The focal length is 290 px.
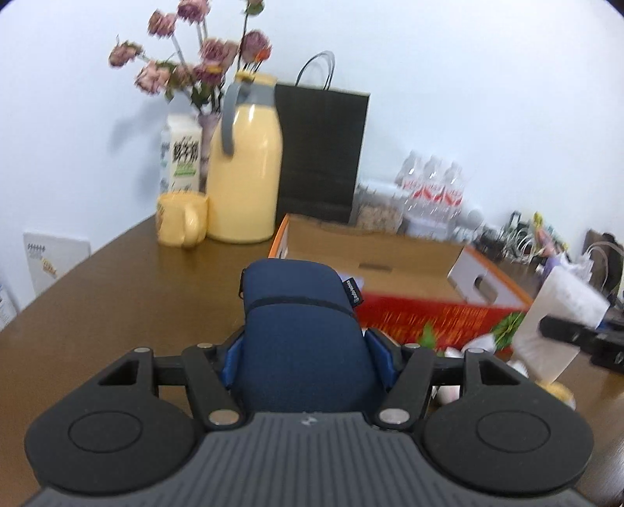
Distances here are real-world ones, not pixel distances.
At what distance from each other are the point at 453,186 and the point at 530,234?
12.28 inches

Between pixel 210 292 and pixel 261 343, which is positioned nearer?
pixel 261 343

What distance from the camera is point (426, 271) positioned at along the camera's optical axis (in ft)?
1.63

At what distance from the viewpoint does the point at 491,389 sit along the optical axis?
0.203 feet

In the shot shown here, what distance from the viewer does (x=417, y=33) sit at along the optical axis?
1.861ft

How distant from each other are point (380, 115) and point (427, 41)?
275 millimetres

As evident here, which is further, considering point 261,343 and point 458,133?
point 458,133

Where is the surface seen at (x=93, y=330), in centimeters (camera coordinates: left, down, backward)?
(22.9, 7.4, -23.9)

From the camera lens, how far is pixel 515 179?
0.72 m

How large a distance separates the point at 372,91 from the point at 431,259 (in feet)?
1.51

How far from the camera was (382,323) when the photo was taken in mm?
274

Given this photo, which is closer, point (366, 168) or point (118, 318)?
point (118, 318)

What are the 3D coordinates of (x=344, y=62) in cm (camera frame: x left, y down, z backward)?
(-8.8, -50.2, -61.1)

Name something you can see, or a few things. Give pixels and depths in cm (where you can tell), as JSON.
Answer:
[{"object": "dark blue soft pouch", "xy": [300, 320]}, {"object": "milk carton", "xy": [181, 156], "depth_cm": 53.1}]

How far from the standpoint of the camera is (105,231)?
0.76 meters

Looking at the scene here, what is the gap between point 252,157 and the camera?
47.1cm

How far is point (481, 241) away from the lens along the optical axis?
751mm

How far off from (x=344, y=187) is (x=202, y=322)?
44.7 cm
